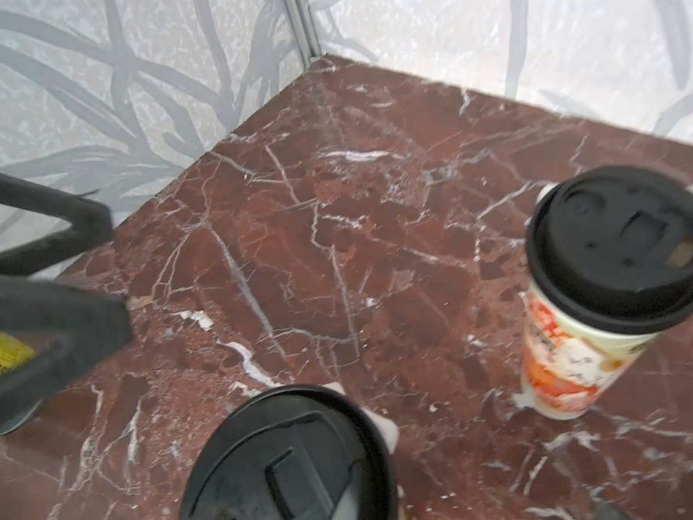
Tell me which of the surface at column 344, row 388 and the surface at column 335, row 69 sits nearer to the lens.
(a) the surface at column 335, row 69
(b) the surface at column 344, row 388
=> (b)
Tell me which of the surface at column 358, row 265 and the surface at column 226, row 148 sits nearer to the lens.
(a) the surface at column 226, row 148
(b) the surface at column 358, row 265
=> (b)
Tell me which of the surface at column 405, row 321 and the surface at column 42, row 68 sits nearer to the lens.
(a) the surface at column 42, row 68
(b) the surface at column 405, row 321
=> (b)
the depth at the surface at column 570, row 50?
(a) 246 mm
(b) 486 mm
(c) 125 mm
(d) 960 mm
=> (b)
What's the 3D distance the surface at column 344, row 388 to the surface at column 358, row 265?
(a) 73 mm
(b) 244 mm
(c) 40 mm
(d) 133 mm
=> (d)
Tell me the distance between the surface at column 42, row 68 and the surface at column 335, row 69.
(a) 388 mm
(b) 842 mm
=> (a)
How much distance lies between the surface at column 405, row 321 and the surface at column 226, row 148, point to point?
(a) 806 mm
(b) 407 mm
=> (b)
